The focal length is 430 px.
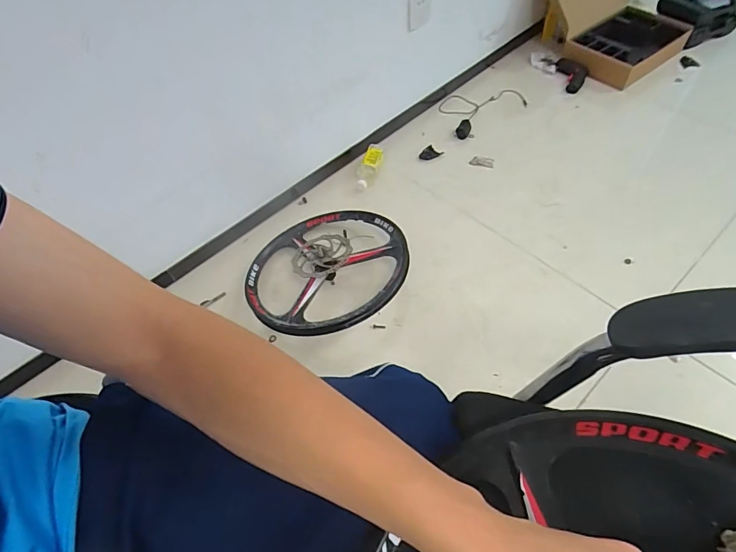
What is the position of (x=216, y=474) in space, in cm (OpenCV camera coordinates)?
(-13.5, 17.7, 37.7)

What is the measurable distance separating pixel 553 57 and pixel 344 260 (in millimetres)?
1210

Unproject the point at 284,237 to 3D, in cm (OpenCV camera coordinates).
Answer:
(-23.1, -10.7, 118.0)

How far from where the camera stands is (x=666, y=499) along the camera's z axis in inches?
15.84

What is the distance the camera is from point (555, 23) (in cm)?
179.5

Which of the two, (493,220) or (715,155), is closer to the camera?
(493,220)

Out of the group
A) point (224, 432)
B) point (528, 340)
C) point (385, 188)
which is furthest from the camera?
point (385, 188)

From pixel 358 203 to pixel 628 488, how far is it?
1.028 metres

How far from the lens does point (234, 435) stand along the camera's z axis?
266mm

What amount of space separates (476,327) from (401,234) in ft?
0.965

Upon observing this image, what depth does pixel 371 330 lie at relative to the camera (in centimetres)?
104.6

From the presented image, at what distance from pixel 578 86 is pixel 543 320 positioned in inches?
37.63

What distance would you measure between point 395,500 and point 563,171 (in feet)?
4.513

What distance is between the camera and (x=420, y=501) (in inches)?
9.57

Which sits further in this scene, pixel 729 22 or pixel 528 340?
pixel 729 22

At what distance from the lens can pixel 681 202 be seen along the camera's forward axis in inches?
51.28

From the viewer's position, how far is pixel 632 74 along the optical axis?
147.8cm

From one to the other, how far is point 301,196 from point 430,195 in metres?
0.393

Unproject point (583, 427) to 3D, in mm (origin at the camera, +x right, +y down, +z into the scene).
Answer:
(189, 133, 380)

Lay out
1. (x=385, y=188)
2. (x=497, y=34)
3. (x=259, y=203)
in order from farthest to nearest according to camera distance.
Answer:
(x=497, y=34) > (x=385, y=188) > (x=259, y=203)

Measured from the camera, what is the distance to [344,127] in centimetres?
131.9

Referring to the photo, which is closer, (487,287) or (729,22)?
(487,287)

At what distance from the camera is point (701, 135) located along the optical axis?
1.400m
